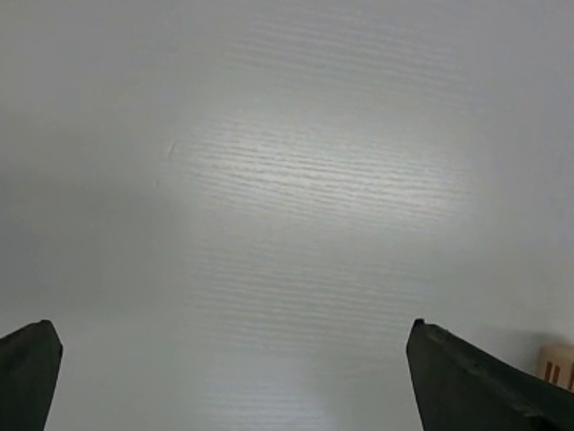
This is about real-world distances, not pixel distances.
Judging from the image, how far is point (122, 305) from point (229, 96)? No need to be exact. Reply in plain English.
Estimated: 5 inches.
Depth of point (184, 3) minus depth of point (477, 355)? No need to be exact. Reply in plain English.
8 inches behind.
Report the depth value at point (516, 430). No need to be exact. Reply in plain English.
3 inches.
